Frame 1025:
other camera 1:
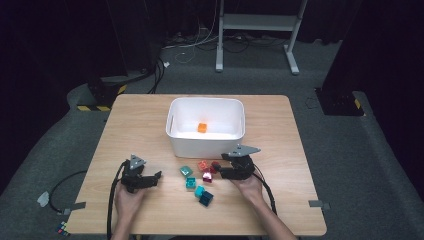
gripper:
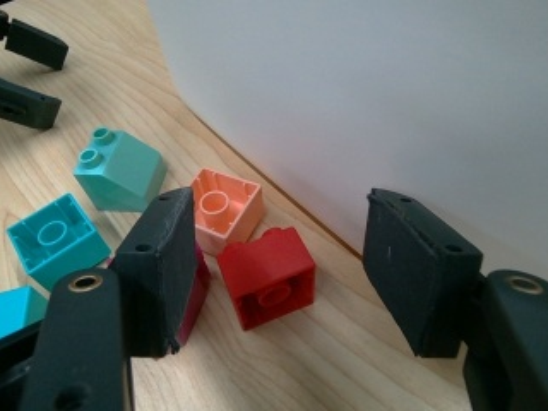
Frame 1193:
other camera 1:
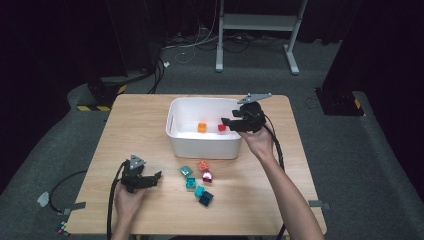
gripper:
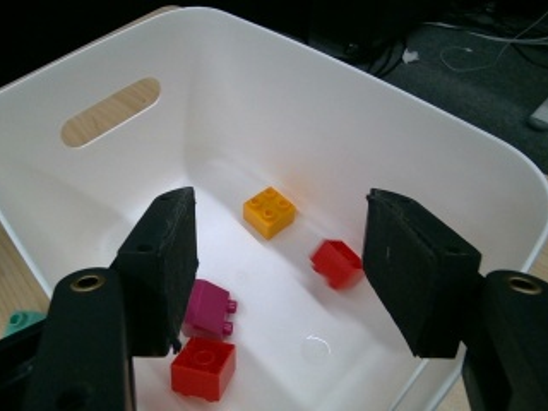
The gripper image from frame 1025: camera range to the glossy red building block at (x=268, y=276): 13.0 cm
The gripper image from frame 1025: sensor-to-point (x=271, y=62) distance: 12.7 cm
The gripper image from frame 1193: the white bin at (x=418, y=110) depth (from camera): 19.1 cm
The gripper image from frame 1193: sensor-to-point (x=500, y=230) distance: 17.9 cm
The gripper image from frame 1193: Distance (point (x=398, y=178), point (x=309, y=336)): 12.3 cm
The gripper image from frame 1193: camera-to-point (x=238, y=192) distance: 33.8 cm
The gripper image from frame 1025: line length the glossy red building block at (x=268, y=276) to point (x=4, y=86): 20.2 cm
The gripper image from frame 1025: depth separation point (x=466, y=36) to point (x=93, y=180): 10.2 cm
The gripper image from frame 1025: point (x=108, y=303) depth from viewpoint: 6.0 cm
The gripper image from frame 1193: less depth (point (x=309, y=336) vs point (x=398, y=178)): point (x=398, y=178)
